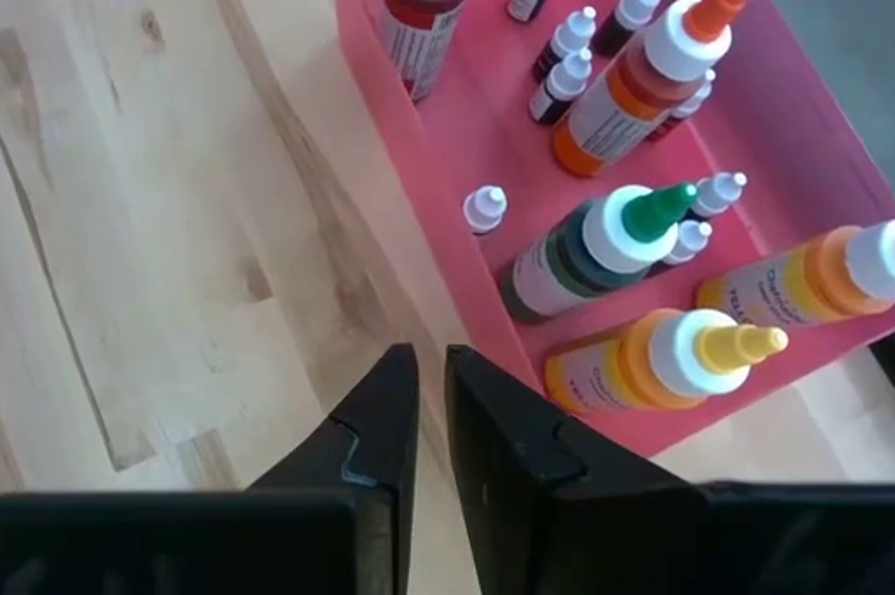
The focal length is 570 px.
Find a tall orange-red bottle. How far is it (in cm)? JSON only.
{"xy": [652, 79], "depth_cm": 22.1}
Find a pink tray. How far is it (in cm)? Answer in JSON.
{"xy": [465, 141], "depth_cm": 29.4}
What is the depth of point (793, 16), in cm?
34.6
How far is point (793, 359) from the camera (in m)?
0.222
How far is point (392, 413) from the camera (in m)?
0.077
